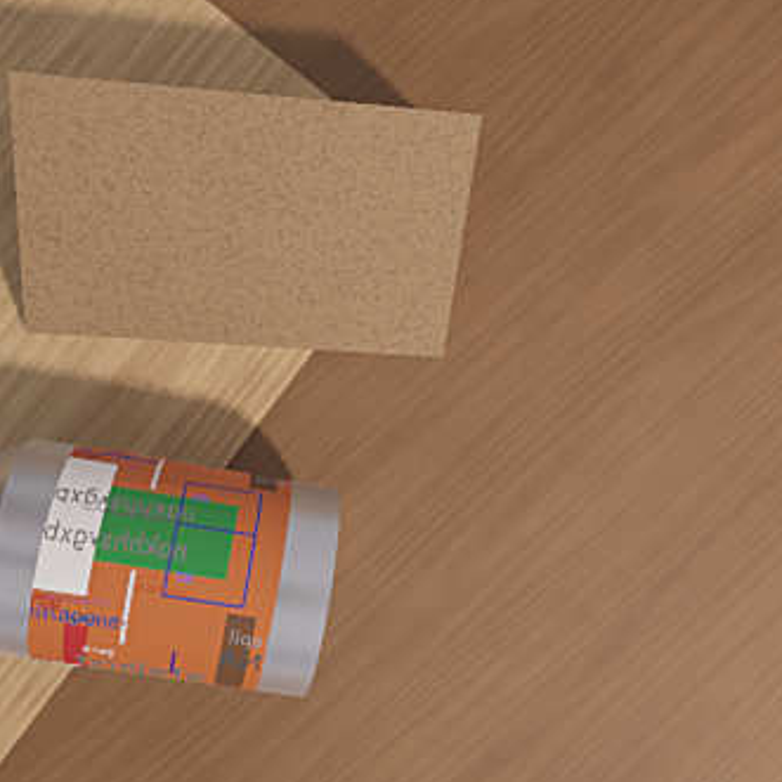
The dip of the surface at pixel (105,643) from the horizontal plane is 37 deg.
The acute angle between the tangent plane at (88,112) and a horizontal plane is 31 deg.
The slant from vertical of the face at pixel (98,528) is 65 deg.
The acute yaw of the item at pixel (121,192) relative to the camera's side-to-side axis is 3 deg.
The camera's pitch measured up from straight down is 8 deg.
